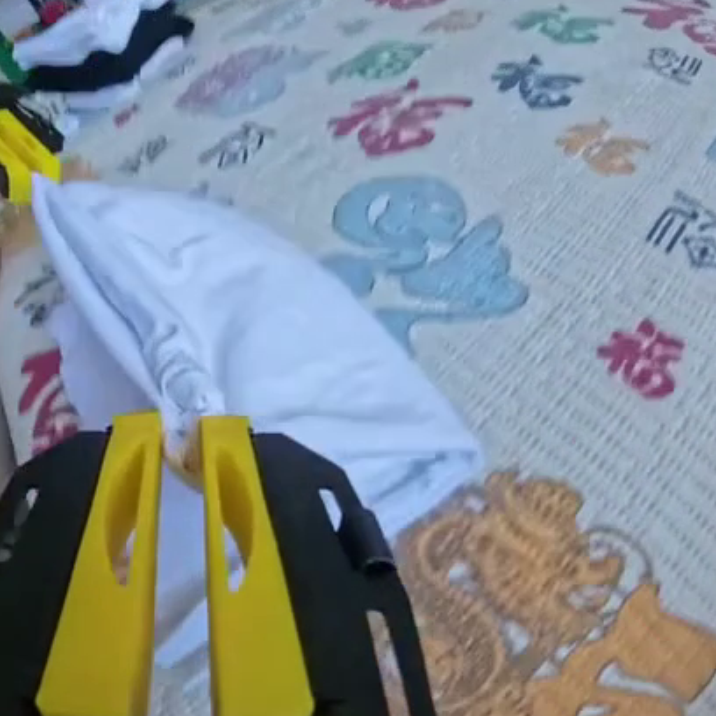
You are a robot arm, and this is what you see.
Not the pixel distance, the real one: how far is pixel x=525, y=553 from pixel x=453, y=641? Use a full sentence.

Taking depth into account, pixel x=525, y=553 and pixel x=453, y=641 are 1.9 inches apart.

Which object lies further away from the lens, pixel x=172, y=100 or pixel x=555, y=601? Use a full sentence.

Comparing how far pixel x=172, y=100 and pixel x=555, y=601 are from the camera, the farther is pixel x=172, y=100.

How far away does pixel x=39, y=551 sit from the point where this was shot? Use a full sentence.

Pixel x=39, y=551 lies at roughly 2.5 inches from the camera.

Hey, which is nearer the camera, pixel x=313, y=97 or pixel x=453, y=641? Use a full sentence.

Of pixel x=313, y=97 and pixel x=453, y=641, the camera is closer to pixel x=453, y=641.

